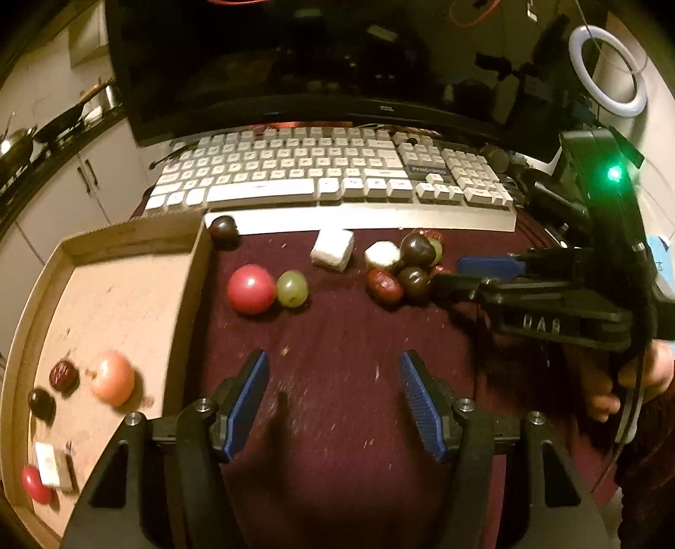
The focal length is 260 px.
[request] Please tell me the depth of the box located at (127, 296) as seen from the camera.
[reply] 0.165 m
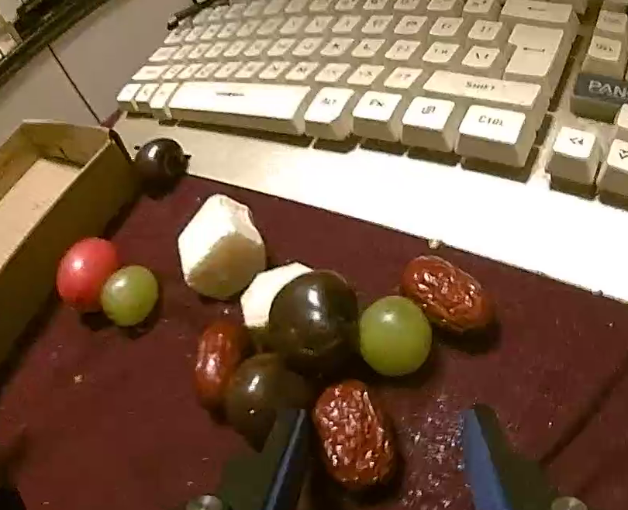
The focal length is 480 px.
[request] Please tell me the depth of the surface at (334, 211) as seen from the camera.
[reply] 0.187 m
